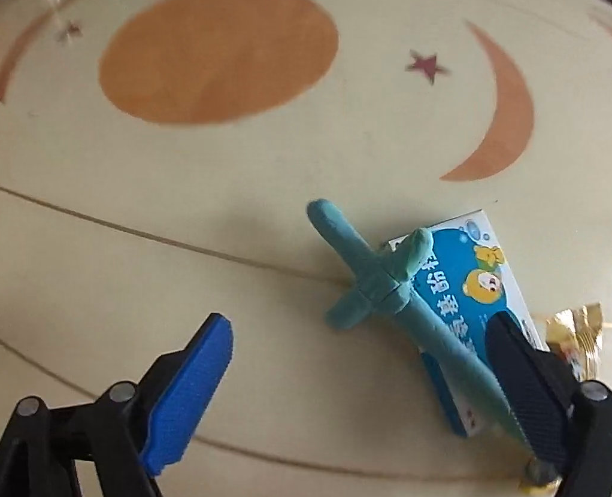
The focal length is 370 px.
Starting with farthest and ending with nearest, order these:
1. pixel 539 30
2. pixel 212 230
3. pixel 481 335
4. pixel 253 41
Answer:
pixel 539 30
pixel 253 41
pixel 212 230
pixel 481 335

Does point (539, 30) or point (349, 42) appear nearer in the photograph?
point (349, 42)

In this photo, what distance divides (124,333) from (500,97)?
12.46 inches

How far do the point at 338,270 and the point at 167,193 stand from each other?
0.113 m

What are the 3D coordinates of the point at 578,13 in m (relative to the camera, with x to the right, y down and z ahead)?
(0.366, -0.323, 0.324)

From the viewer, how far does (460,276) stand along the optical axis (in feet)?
0.574

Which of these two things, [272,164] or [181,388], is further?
[272,164]

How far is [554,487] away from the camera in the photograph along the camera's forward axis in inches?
5.89

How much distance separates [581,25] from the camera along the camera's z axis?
312 millimetres

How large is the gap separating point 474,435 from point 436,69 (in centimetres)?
26.5

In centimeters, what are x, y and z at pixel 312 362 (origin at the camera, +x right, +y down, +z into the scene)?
(0.2, 5.9, 18.3)

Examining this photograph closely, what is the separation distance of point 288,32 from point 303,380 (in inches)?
10.27

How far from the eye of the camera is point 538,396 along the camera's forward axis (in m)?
0.072

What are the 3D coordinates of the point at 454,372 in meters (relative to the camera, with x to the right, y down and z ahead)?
(0.067, 0.059, 0.154)

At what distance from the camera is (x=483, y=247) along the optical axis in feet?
0.592

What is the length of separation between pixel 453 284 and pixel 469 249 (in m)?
0.022

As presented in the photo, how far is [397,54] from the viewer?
26.2cm

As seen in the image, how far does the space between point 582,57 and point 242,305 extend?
42.9 cm

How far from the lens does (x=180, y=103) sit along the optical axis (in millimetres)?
239

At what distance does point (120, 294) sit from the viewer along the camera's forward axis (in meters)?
0.192

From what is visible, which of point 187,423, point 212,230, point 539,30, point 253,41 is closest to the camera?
point 187,423

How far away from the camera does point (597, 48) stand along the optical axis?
298mm

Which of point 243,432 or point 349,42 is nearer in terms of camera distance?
point 243,432
